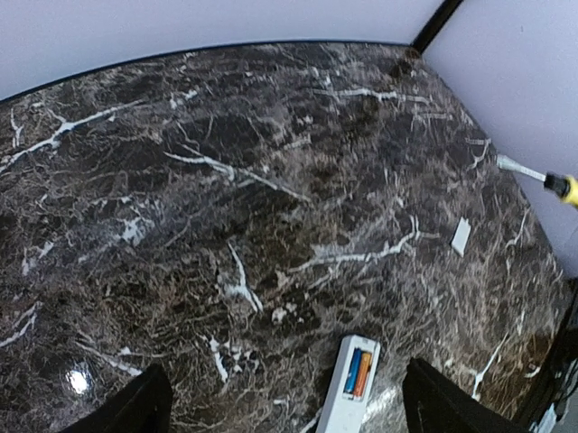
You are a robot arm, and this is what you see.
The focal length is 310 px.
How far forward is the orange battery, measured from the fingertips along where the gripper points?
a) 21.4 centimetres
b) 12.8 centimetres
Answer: b
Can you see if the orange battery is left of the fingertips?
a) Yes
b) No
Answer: b
